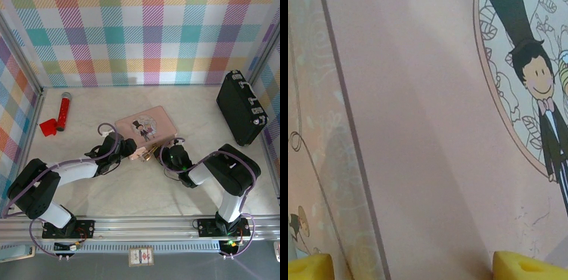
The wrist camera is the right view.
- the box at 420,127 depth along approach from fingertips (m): 0.017
